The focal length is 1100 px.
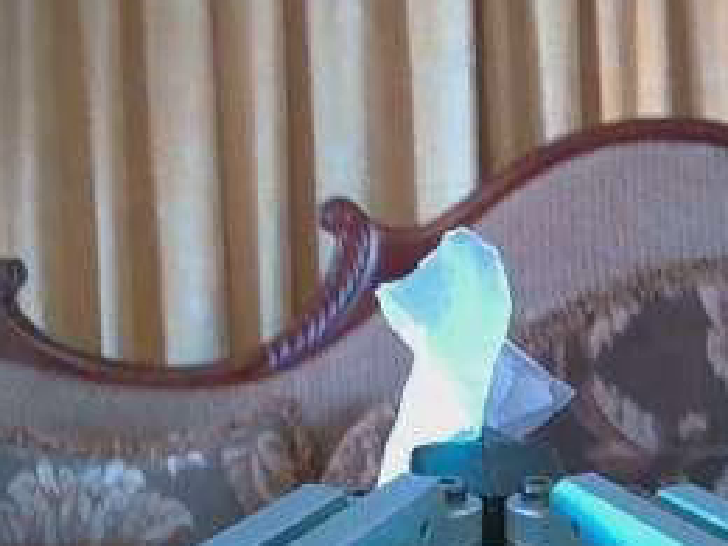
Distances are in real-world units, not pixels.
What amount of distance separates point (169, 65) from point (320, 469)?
41.21 inches

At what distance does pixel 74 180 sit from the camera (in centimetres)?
233.4

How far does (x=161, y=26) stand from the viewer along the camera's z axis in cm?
229.3

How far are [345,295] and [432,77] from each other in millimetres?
648

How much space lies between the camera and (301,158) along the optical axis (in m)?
2.298

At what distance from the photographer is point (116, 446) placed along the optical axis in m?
1.642

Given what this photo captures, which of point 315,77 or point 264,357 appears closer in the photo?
point 264,357

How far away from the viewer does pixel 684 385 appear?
145.4 centimetres

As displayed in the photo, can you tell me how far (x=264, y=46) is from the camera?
89.75 inches

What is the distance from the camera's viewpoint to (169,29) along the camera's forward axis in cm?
229.1

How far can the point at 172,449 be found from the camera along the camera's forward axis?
5.290ft

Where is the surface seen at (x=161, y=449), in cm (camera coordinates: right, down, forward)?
(-29.1, 25.4, 161.9)

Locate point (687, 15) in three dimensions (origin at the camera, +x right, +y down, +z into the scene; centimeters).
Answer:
(68.4, -54.5, 225.2)

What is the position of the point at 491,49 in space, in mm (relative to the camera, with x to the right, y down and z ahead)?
(266, -467, 2248)

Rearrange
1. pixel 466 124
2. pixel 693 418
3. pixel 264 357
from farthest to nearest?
1. pixel 466 124
2. pixel 264 357
3. pixel 693 418

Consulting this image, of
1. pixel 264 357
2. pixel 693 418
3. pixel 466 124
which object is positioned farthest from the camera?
pixel 466 124

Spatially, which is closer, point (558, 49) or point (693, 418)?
point (693, 418)

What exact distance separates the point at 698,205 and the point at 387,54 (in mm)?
832

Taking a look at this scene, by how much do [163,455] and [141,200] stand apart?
2.819 feet

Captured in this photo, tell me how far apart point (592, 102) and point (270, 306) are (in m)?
0.806

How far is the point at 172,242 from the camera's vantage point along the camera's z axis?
233.0cm

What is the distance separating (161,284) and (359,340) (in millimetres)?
724
